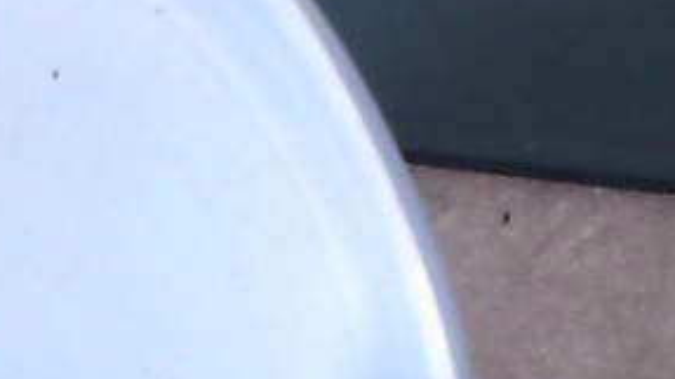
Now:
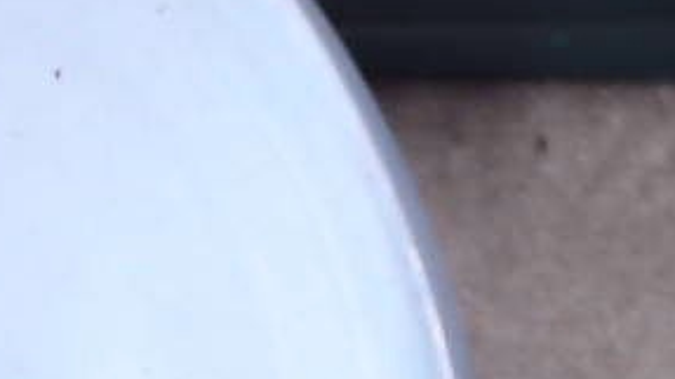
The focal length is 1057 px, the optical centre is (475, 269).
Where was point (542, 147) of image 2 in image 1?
[506, 219]
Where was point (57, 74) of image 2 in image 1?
moved
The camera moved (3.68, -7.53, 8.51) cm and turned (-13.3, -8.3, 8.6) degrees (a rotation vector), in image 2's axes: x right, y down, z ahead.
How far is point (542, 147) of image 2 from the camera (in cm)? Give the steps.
Match in image 1: (506, 219)
Lens distortion: small
Without the rotation = (506, 219) rotated by (13.3, 8.3, -8.6) degrees = (638, -53)
Shift in y = -53 - 147 = -200 px
Pixels from centre = -53 - 269 = -322 px
Depth = (focal length * move down - pixels from centre * move ahead) / shift = (1057 * (-7.53) - (-322) * 8.51) / (-200) = (-7959.21 - (-2740.22)) / (-200) = -5218.99 / (-200) = 26.1 cm
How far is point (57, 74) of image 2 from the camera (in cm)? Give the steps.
Match in image 1: it moved, so can't triangulate
Estimated depth ~ 15.9 cm
